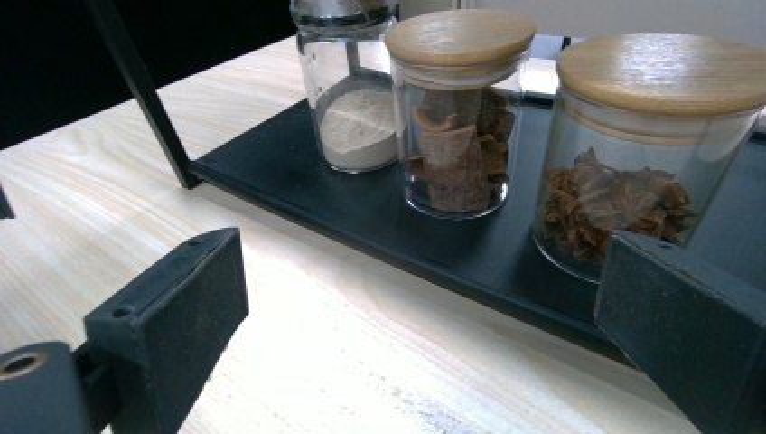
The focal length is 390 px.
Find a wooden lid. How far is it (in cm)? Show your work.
Pixel: (463, 37)
Opposite edges: (387, 37), (532, 37)
Size in pixels = 532 - 387 = 145 px
Physical size ≈ 6.2 cm
Distance = focal length · physical size / size in pixels = 390 · 6.2 / 145 = 16.7 cm
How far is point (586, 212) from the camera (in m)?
0.157
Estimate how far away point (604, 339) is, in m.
0.144
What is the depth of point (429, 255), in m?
0.192
